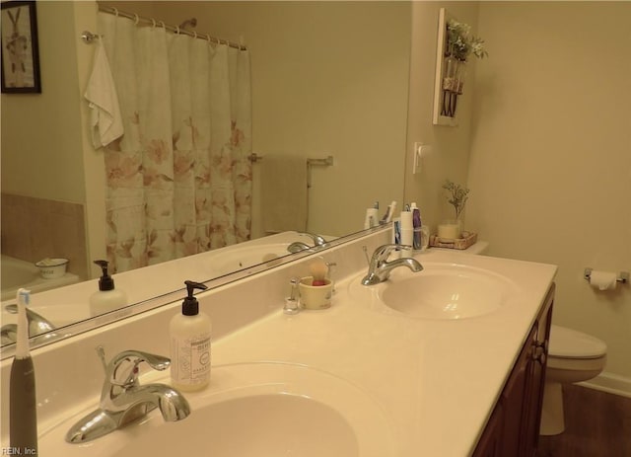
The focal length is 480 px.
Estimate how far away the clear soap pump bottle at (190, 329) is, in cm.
79.2
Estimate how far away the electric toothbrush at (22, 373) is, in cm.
52.1
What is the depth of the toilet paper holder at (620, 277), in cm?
241.0
